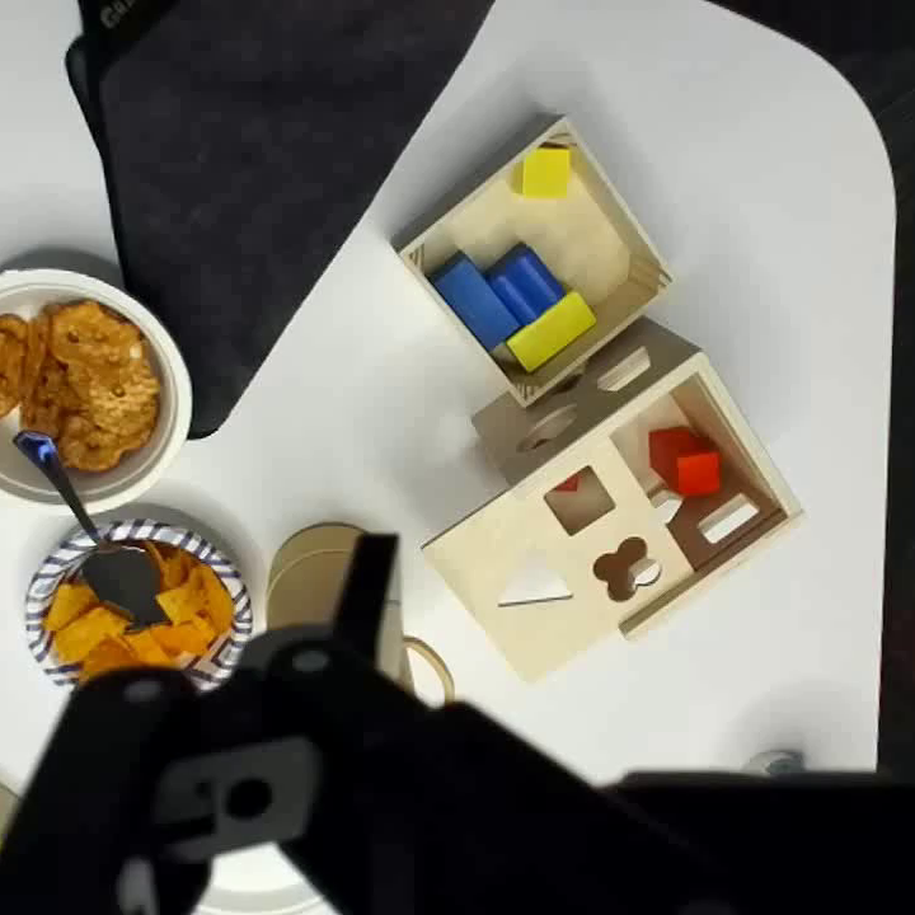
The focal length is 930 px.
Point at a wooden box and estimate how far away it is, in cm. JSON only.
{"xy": [581, 230], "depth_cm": 64.2}
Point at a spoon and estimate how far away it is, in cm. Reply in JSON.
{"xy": [117, 567], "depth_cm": 64.0}
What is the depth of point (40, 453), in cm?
58.9
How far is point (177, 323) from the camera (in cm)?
60.8
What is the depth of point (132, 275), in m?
0.598
